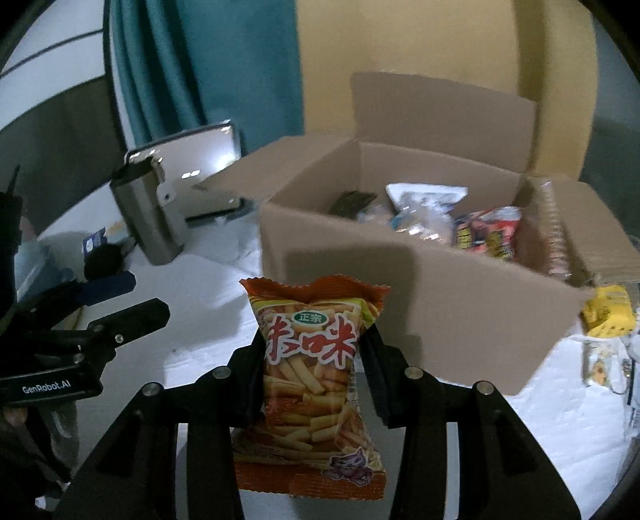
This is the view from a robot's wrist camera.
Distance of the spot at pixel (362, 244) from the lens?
The spot at pixel (362, 244) sits about 0.158 meters away.

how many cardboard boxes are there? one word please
one

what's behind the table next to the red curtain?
the curtain is teal, not red, and there's a yellowish one beside it

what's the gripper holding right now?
it's holding an orange snack packet between its black fingers.

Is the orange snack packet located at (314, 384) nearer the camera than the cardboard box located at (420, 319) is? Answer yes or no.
yes

